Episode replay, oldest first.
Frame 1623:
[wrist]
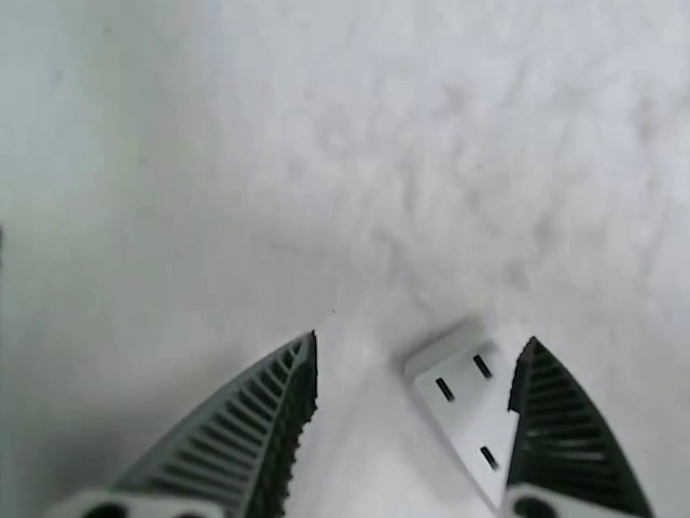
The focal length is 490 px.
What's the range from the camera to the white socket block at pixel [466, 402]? 6.0 inches
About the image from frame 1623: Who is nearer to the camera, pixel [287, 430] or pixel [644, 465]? Pixel [287, 430]
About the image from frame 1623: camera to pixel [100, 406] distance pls 6.7 inches
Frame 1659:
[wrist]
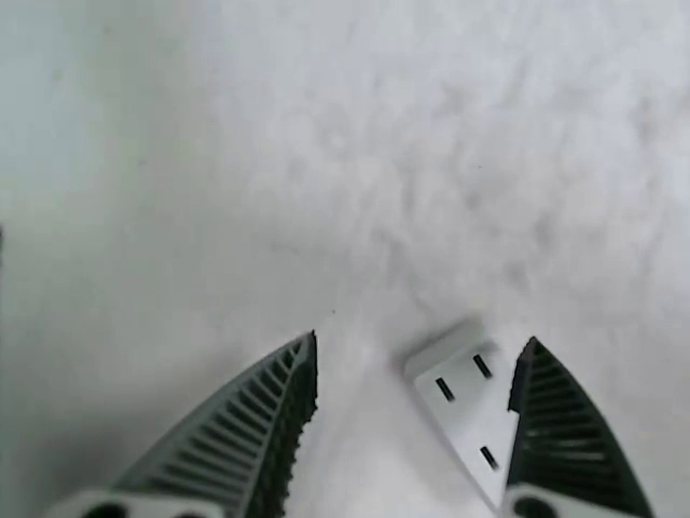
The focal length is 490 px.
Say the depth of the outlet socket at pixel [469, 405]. 6.0 inches
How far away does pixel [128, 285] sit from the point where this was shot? 6.7 inches
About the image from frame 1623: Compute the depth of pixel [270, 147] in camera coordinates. 6.5 inches
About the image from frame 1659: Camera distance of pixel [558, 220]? 6.0 inches
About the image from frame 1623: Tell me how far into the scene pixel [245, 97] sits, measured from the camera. 6.6 inches
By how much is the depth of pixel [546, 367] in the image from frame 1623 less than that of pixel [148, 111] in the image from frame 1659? 2.5 inches
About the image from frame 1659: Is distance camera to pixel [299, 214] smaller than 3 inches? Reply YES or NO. NO
